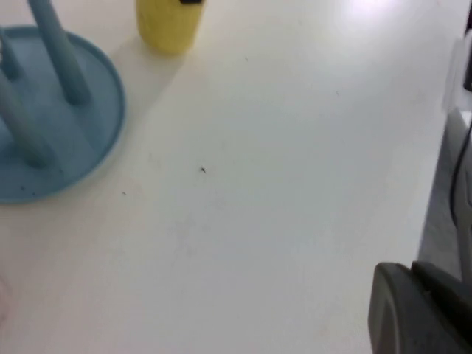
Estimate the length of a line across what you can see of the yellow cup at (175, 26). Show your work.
True size ≈ 6.3 cm
Edge pixels: (138, 26), (197, 26)
Size in the image = 197 − 138 = 59 px
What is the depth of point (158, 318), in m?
0.362
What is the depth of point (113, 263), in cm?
37.8
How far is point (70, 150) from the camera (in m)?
0.415
